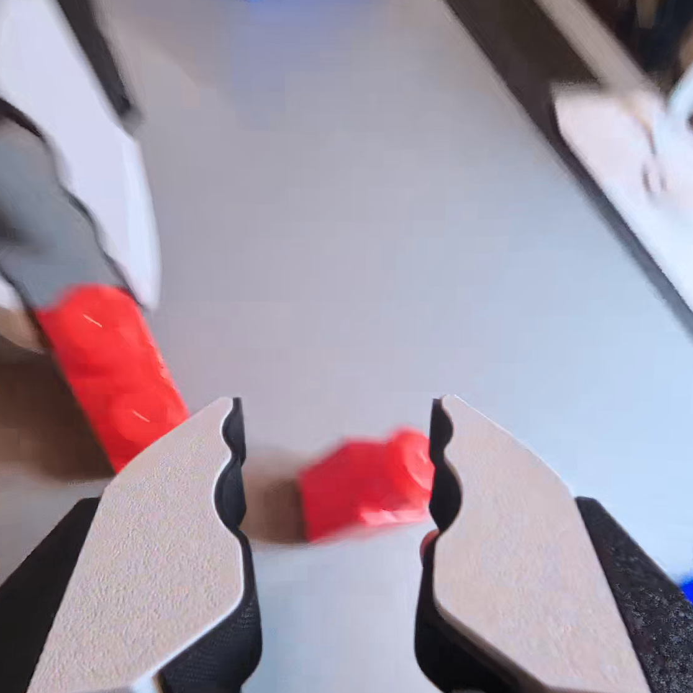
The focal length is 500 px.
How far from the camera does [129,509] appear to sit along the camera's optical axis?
0.277 ft

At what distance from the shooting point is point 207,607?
65mm

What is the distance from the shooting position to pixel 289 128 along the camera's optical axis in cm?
33.6

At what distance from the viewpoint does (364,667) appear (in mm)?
174

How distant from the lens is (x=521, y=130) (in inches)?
16.77

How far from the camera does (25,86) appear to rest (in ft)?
0.54

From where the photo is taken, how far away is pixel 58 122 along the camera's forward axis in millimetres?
168

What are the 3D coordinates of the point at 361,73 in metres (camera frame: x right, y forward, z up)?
(0.009, 0.394, 0.184)

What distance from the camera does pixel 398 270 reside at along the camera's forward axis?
11.79 inches

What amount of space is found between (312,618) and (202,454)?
0.12 m

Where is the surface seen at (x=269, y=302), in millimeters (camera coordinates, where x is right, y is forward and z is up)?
(-39, 258, 18)

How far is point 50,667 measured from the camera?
0.186ft

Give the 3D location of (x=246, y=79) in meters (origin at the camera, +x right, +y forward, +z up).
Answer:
(-0.064, 0.348, 0.159)
